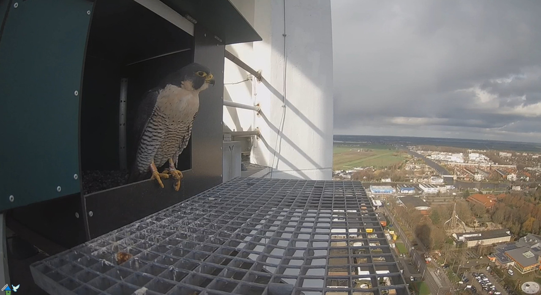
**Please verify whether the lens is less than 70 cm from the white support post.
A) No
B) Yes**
A

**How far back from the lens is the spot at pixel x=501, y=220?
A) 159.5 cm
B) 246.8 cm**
A

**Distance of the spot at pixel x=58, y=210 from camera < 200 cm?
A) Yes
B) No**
A

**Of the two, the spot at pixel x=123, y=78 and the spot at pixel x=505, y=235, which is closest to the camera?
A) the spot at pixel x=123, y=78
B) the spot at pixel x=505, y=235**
A

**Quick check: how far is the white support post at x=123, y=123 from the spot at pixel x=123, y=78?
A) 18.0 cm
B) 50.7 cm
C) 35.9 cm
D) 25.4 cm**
A

